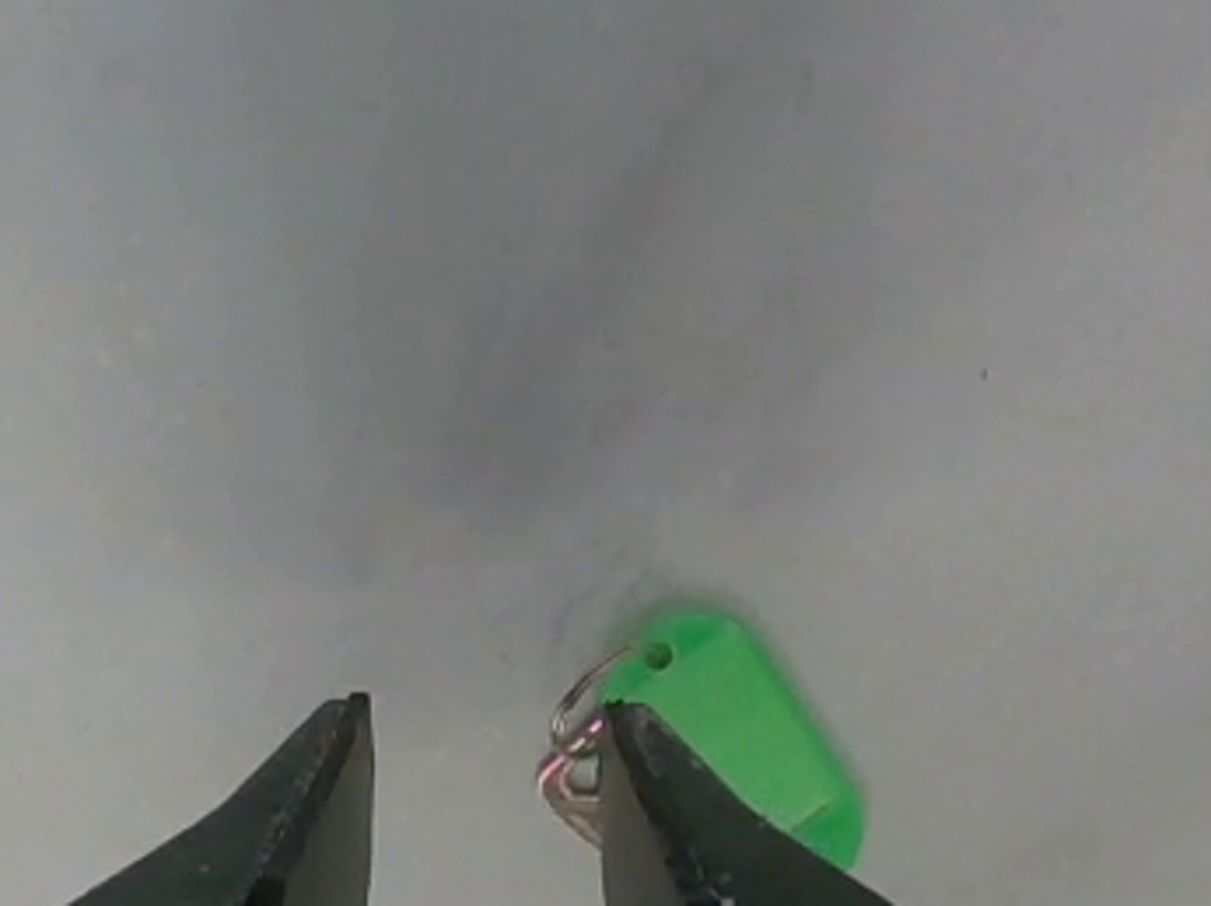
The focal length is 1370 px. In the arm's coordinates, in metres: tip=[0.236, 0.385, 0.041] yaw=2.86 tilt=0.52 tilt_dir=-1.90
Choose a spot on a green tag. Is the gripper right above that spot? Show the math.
Green tag: at (701, 669)
Where the gripper would land: (481, 633)
Gap right in the picture ~ 0.027 m
Gap up in the picture ~ -0.005 m
Picture right, in the arm's axes = (cos(yaw), sin(yaw)) = (cos(2.86), sin(2.86)) = (-0.961, 0.278)
Picture up, in the arm's axes = (-sin(yaw), cos(yaw)) = (-0.278, -0.961)
Move = gap right * picture right + gap up * picture up = 0.027 * (-0.961, 0.278) + (-0.005) * (-0.278, -0.961) = (-0.025, 0.012) m
Target = tip + move = (0.236, 0.385) + (-0.025, 0.012) = (0.211, 0.397) m
Distance to move = sqrt((-0.025)**2 + 0.012**2) = 0.028 m
Lined up (within 0.02 m)? 0.028 >= 0.02, so no
